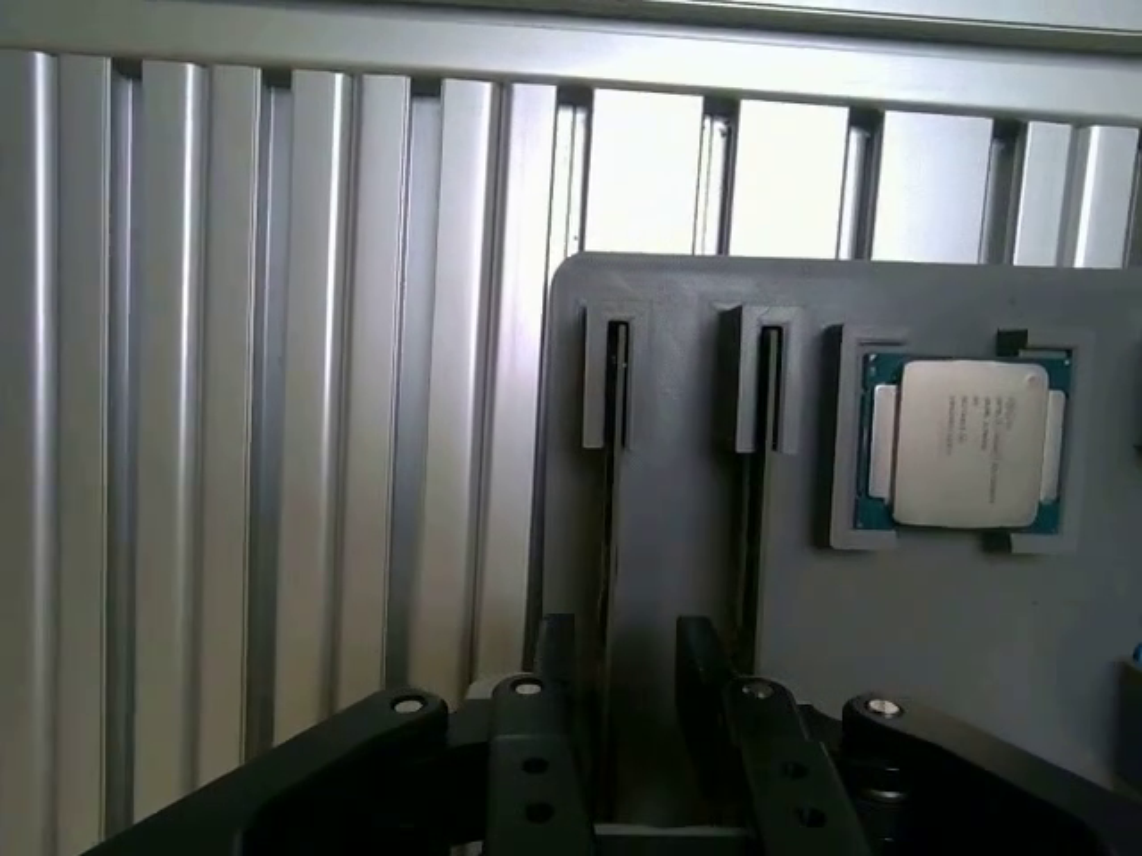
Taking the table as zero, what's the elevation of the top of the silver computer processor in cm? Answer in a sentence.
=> Its top is 2.4 cm up.
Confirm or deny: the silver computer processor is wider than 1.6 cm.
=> yes
